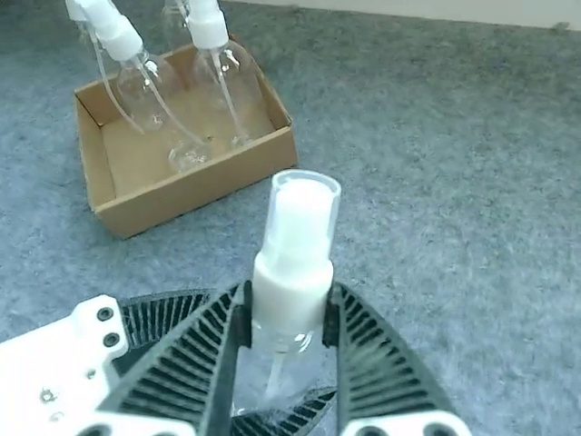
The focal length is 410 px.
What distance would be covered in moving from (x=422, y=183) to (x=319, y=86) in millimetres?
131

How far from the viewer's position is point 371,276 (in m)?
0.261

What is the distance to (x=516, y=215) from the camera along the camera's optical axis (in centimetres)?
26.9

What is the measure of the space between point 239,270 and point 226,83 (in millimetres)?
131

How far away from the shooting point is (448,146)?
0.998 feet

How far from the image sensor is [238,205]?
0.996ft

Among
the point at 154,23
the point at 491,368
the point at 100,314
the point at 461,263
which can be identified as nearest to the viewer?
the point at 100,314

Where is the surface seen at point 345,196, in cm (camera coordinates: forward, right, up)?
(29.5, 3.2, 1.6)

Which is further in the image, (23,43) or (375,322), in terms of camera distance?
(23,43)

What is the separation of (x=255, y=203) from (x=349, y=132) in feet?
0.309

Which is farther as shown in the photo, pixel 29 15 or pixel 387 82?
pixel 29 15

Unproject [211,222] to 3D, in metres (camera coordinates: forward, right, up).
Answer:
(0.299, -0.065, -0.003)

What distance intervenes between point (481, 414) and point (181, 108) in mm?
319

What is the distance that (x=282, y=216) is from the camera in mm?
109

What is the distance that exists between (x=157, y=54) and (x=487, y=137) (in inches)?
12.66

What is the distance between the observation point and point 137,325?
146mm

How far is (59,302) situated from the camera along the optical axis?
28.4cm

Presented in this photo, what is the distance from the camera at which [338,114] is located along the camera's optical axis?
0.336 meters

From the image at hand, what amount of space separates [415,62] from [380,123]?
7.5cm

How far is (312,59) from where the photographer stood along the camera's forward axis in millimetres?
374

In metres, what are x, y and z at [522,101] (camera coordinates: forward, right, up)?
(0.316, 0.170, 0.090)

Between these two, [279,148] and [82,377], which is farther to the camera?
[279,148]

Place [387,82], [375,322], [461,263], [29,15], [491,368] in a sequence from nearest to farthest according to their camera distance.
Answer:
[375,322] < [491,368] < [461,263] < [387,82] < [29,15]
